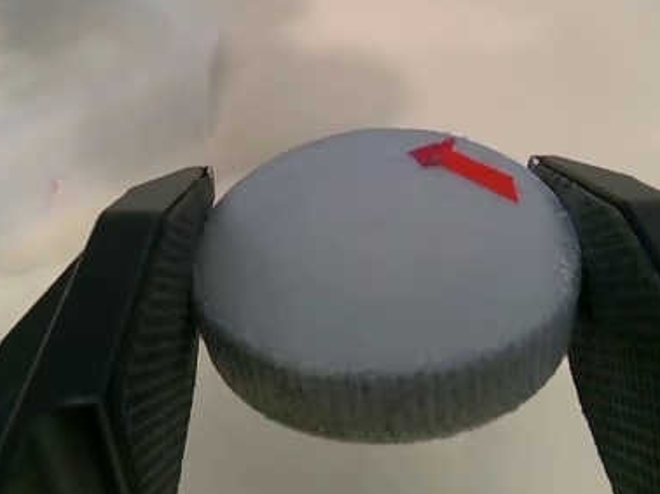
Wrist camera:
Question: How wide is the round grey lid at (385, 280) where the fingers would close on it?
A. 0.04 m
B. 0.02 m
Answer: A

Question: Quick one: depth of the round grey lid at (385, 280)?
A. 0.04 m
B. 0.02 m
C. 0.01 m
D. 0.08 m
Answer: D

